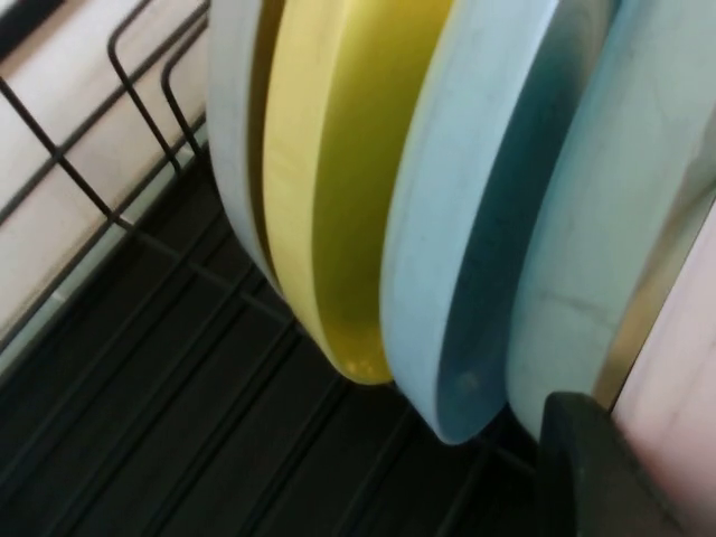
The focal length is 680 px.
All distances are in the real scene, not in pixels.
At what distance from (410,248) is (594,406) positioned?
1.54 inches

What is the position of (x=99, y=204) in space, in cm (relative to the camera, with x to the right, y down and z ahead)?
(-12.2, -3.3, 31.9)

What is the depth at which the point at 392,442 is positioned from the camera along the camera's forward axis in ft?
0.92

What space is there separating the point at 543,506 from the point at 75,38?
0.839ft

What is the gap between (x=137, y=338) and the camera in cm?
32.1

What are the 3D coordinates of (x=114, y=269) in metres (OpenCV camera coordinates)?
(-0.120, -0.003, 0.335)

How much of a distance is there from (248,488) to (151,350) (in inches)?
3.24

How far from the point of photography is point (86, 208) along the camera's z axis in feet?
1.05

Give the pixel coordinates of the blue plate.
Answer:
[469, 224]

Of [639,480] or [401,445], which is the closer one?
[639,480]

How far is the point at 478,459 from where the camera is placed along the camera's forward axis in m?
0.27

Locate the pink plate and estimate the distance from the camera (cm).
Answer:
(682, 403), 9.6 cm

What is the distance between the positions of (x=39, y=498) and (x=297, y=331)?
12.7 cm

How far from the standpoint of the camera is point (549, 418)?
11.1cm

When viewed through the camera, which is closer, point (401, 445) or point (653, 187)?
point (653, 187)

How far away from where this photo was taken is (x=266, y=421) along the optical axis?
292mm

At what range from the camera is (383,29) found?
115 mm

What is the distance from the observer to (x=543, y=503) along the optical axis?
0.11m

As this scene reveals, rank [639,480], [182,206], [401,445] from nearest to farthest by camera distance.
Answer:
[639,480] → [401,445] → [182,206]
